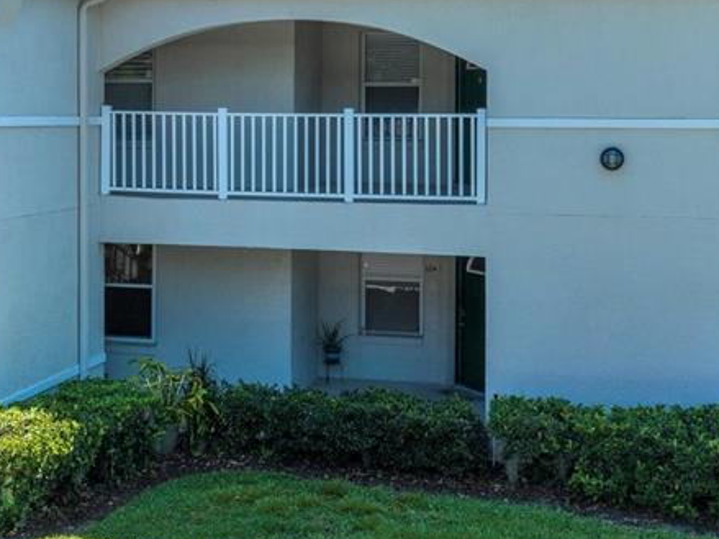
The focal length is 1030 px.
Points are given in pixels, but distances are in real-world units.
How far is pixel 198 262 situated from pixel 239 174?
152 centimetres

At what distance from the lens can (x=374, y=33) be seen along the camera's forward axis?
13.5 m

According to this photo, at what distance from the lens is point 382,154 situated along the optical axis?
1214 centimetres

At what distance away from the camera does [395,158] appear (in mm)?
12697

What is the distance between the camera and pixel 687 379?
1148cm

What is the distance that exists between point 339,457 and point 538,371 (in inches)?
94.8

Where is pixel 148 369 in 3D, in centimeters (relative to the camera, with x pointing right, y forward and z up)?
(-231, 1128, -107)

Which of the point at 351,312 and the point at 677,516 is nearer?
the point at 677,516

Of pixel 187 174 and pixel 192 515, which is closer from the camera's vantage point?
pixel 192 515

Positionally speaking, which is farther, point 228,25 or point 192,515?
point 228,25

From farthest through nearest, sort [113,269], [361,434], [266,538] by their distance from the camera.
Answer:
1. [113,269]
2. [361,434]
3. [266,538]

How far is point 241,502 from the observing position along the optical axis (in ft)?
32.1

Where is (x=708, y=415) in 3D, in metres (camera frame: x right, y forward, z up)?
(3.32, 10.34, -1.35)

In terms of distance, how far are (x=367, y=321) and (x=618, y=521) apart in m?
5.06

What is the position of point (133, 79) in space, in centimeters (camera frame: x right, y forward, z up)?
(-297, 1315, 248)

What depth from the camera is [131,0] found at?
11.9 m

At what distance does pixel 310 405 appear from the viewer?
1106 cm

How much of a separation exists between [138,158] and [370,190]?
286 cm

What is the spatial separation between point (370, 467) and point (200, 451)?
187cm

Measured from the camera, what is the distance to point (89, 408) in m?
10.2

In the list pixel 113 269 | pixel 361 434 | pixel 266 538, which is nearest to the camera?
pixel 266 538

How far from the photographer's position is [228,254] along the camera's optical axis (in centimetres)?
1301

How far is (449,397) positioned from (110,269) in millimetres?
4635
